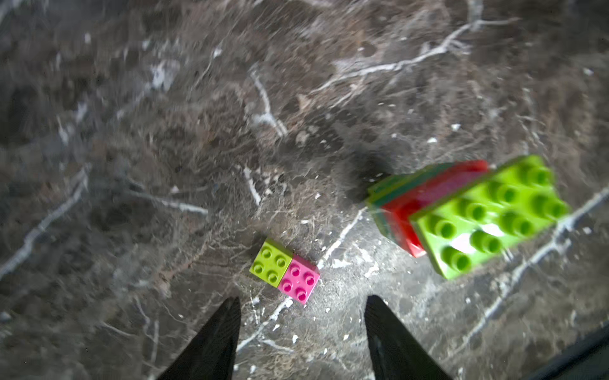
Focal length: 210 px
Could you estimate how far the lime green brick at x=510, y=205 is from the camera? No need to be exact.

10 cm

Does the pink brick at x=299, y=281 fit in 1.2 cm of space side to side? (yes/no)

no

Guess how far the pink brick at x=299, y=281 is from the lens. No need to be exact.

21 cm

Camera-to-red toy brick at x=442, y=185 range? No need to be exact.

13 cm

